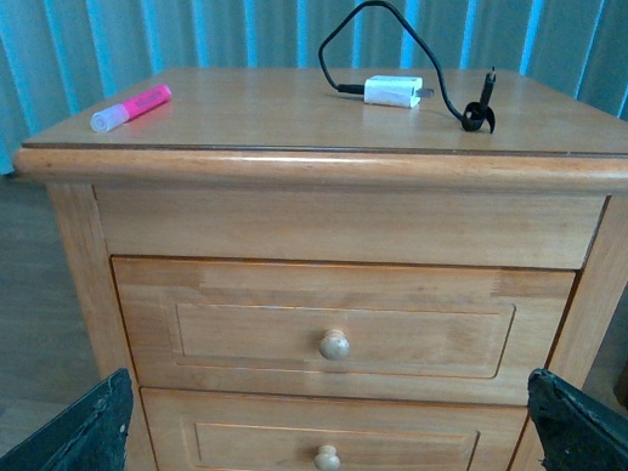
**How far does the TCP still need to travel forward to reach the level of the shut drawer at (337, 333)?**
25 centimetres

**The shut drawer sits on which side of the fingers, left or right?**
right

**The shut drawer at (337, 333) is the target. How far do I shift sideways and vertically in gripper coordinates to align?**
right: 4 centimetres, down: 18 centimetres

